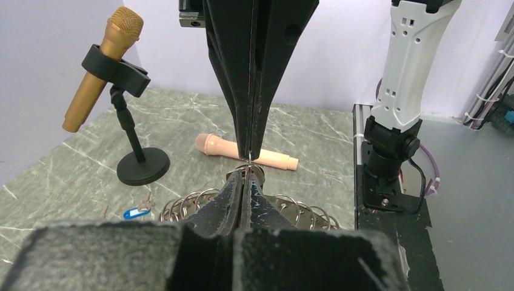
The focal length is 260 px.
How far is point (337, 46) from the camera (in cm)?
69.1
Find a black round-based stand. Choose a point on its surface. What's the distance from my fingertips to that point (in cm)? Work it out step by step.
Where the fingertips would meet: pixel (245, 177), depth: about 14.9 cm
Black round-based stand: pixel (138, 174), depth: about 54.4 cm
Forward = object depth - fingertip depth = 54.4 - 14.9 = 39.5 cm
Right of the fingertips: about -24.0 cm
Down from the fingertips: about 3.9 cm
Straight-line distance = sqrt(forward^2 + right^2 + down^2) = sqrt(39.5^2 + (-24.0)^2 + 3.9^2) = 46.4 cm
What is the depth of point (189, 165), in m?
0.58
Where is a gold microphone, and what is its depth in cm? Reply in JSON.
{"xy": [123, 27], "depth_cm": 40.1}
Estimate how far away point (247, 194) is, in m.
0.11
